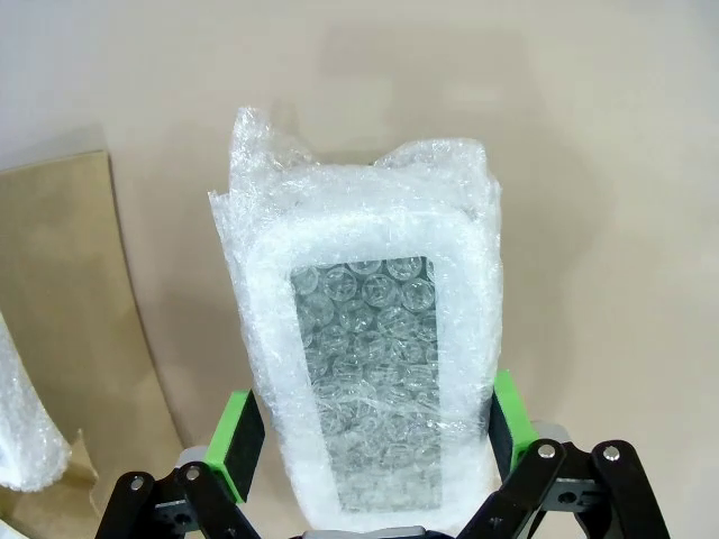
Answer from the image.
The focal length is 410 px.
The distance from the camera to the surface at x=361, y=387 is twelve centimetres.
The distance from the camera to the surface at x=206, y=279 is eighteen centimetres.
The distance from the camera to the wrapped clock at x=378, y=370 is twelve centimetres.
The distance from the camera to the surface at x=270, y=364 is twelve centimetres.
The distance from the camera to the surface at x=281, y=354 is twelve centimetres.
